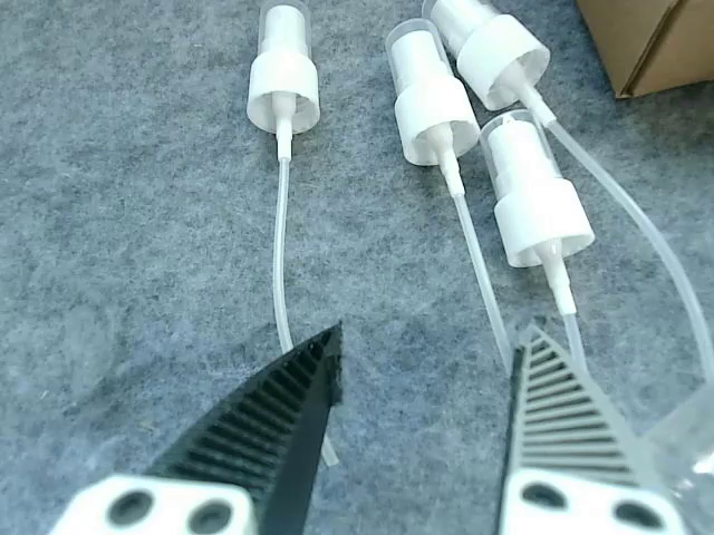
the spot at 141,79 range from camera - 193 millimeters
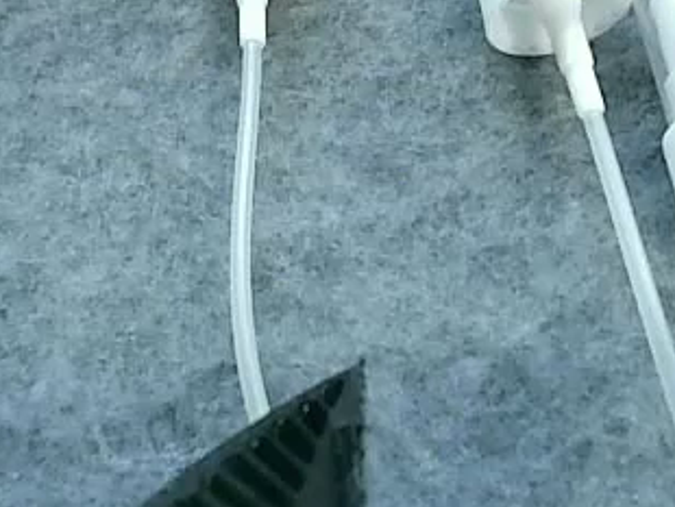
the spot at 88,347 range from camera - 162 millimeters
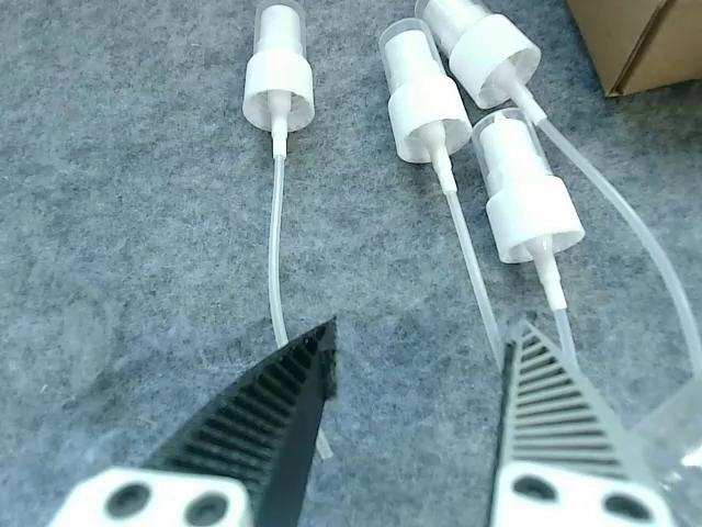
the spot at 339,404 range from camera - 145 millimeters
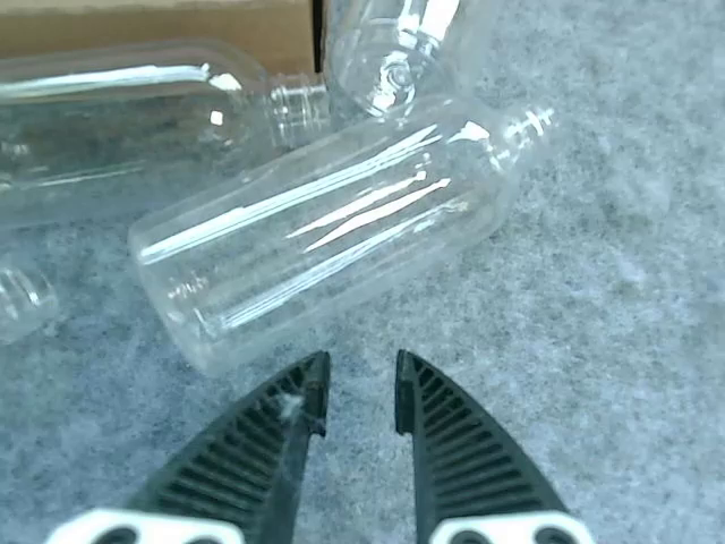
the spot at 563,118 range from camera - 165 millimeters
